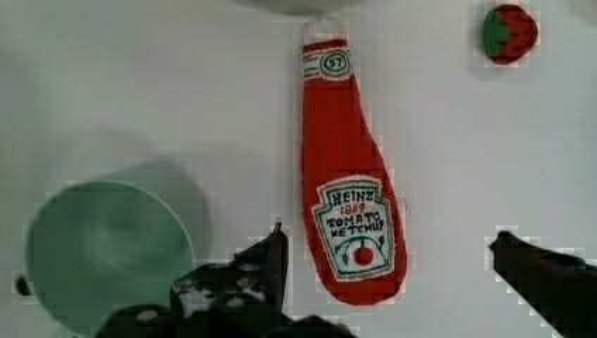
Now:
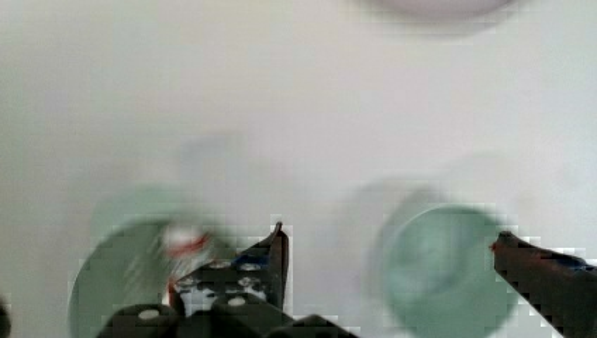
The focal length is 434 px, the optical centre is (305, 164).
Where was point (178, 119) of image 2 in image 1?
[491, 114]
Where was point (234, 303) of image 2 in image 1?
on the gripper
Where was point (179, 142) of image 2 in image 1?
[482, 140]
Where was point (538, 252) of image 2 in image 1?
on the gripper
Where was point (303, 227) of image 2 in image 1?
hidden
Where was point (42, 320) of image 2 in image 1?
hidden
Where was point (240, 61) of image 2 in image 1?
[575, 81]
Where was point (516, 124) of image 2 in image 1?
out of view
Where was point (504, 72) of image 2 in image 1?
out of view
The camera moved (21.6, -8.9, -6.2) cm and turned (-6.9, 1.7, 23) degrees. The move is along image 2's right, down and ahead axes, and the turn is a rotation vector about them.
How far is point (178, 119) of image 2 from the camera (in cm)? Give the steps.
In image 1: (491, 114)
Lens distortion: small
With the camera's turn undone = (491, 114) rotated by (6.9, -1.7, -23) degrees = (436, -6)
Shift in x = 436 - 178 = 258 px
Pixels from centre = 436 - 305 = 131 px
Depth = (focal length * move right - pixels from centre * move ahead) / shift = (434 * 21.6 - 131 * (-6.2)) / 258 = (9374.4 - (-812.2)) / 258 = 10186.6 / 258 = 39.5 cm
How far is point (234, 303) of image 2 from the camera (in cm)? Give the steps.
In image 1: it moves with the camera, so can't triangulate
Depth ~ 10.1 cm
